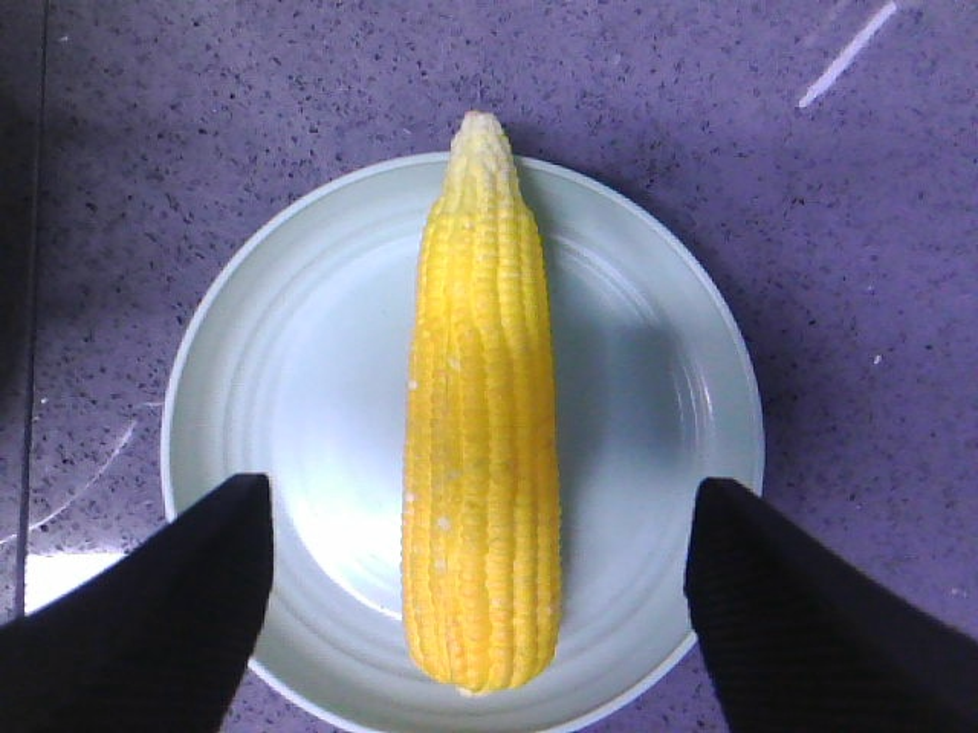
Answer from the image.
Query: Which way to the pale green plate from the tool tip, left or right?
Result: right
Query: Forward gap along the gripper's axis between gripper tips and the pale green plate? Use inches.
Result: 5.5
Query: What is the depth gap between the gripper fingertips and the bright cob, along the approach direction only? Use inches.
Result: 4.4
